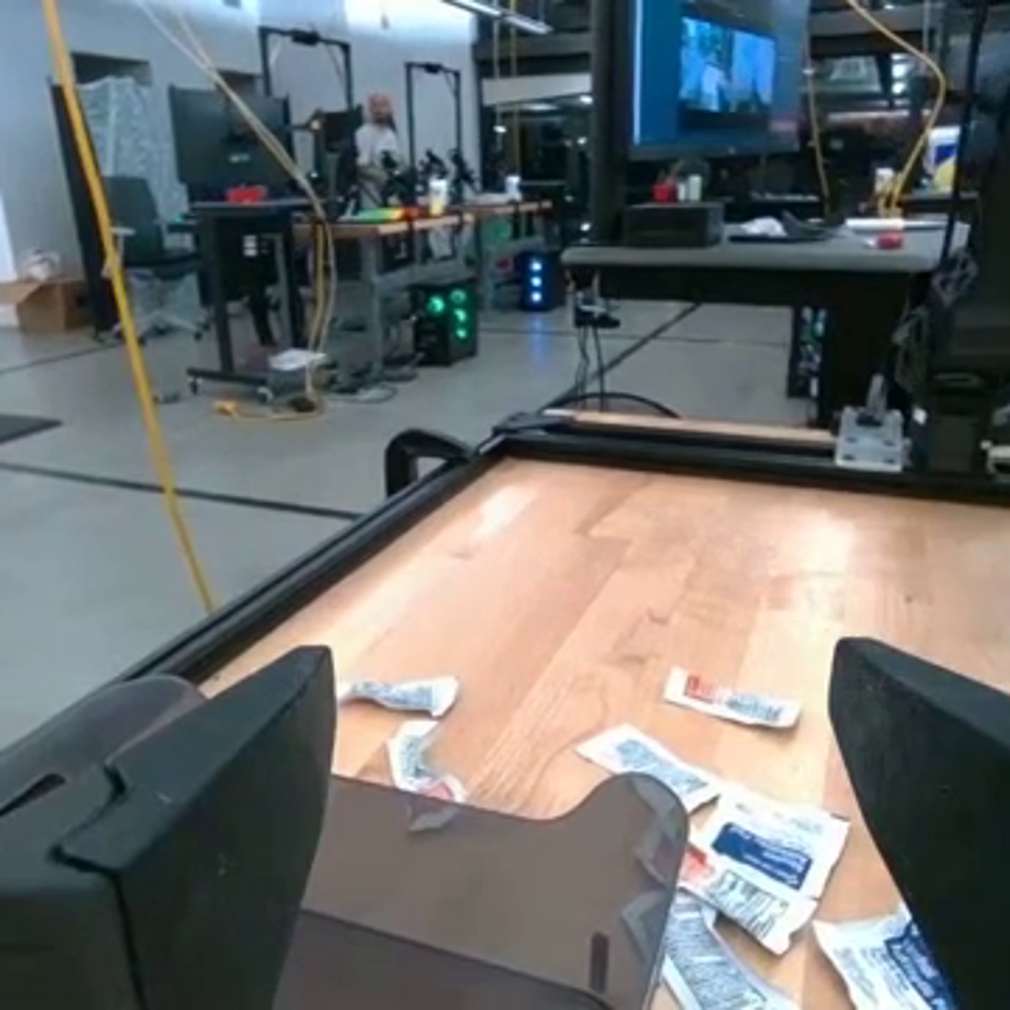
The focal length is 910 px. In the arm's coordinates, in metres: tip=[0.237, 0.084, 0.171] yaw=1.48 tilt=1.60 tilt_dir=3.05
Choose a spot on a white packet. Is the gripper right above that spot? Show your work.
White packet: pixel (627, 753)
Where the gripper would land: below the image
Error right in the image ≈ 0.044 m
Error up in the image ≈ 0.245 m
Image right, in the arm's axes = (cos(yaw), sin(yaw)) = (cos(1.48), sin(1.48)) = (0.091, 0.996)
Image up, in the arm's axes = (-sin(yaw), cos(yaw)) = (-0.996, 0.091)
Move = error right * image right + error up * image up = 0.044 * (0.091, 0.996) + 0.245 * (-0.996, 0.091) = (-0.240, 0.066) m
Goal = tip + move = (0.237, 0.084) + (-0.240, 0.066) = (-0.003, 0.150) m
Distance to move = sqrt((-0.240)^2 + 0.066^2) = 0.249 m
Lined up (within 0.02 m)? 0.249 >= 0.02, so no
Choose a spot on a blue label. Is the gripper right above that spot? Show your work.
Blue label: pixel (761, 854)
Where the gripper would land: below the image
Error right in the image ≈ 0.085 m
Error up in the image ≈ 0.179 m
Image right, in the arm's axes = (cos(yaw), sin(yaw)) = (cos(1.48), sin(1.48)) = (0.091, 0.996)
Image up, in the arm's axes = (-sin(yaw), cos(yaw)) = (-0.996, 0.091)
Move = error right * image right + error up * image up = 0.085 * (0.091, 0.996) + 0.179 * (-0.996, 0.091) = (-0.171, 0.101) m
Goal = tip + move = (0.237, 0.084) + (-0.171, 0.101) = (0.066, 0.185) m
Distance to move = sqrt((-0.171)^2 + 0.101^2) = 0.199 m
Lined up (within 0.02 m)? 0.199 >= 0.02, so no
